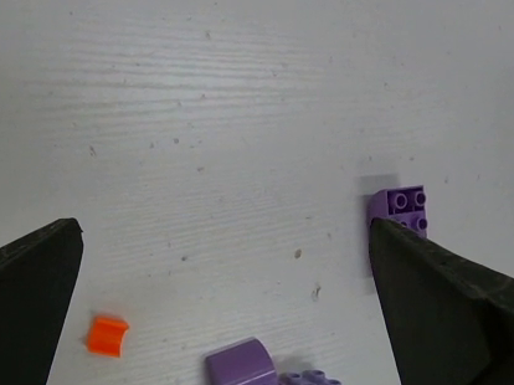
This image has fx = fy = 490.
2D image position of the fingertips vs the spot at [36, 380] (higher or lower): higher
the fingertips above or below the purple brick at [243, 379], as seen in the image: above
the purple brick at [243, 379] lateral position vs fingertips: right: 7 mm
